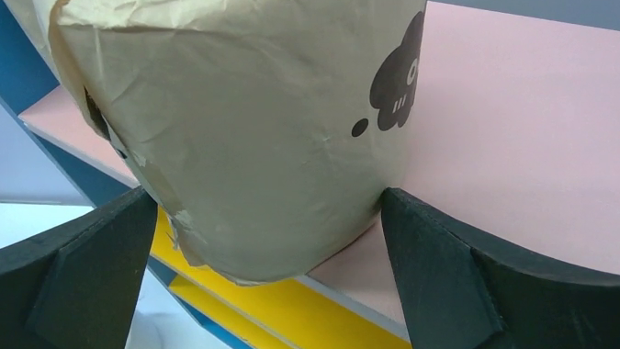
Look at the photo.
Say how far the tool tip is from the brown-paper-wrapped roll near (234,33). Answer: 3.4 in
